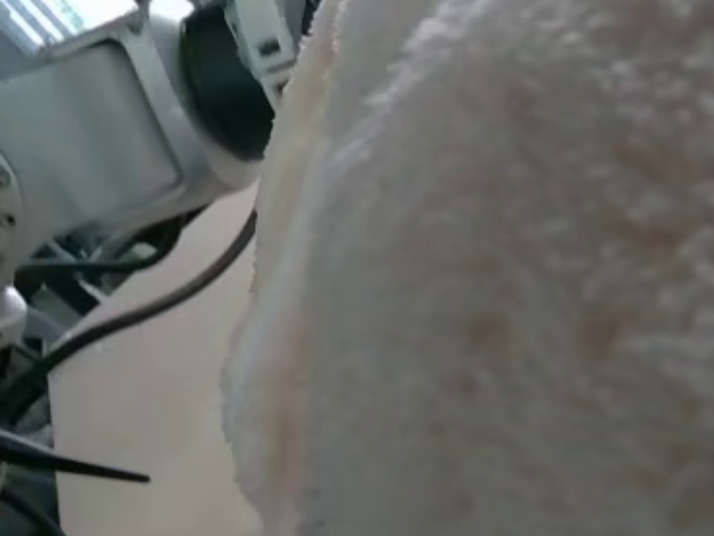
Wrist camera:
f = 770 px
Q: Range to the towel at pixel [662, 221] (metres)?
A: 0.067
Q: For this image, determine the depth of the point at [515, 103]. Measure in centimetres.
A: 7.4
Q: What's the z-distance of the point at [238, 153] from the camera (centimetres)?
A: 25.9
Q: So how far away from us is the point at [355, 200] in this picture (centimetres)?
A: 8.3
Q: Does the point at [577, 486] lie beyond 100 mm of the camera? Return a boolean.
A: false
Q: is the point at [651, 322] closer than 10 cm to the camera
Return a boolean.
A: true
